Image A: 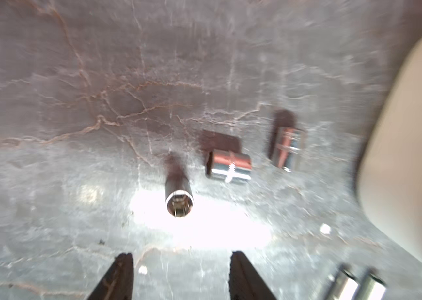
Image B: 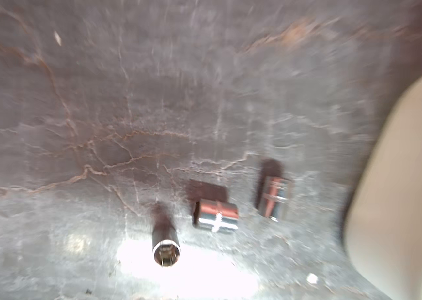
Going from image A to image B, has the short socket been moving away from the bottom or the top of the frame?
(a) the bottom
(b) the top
(b) the top

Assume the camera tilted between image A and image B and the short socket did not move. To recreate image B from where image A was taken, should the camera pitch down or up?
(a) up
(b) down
(a) up

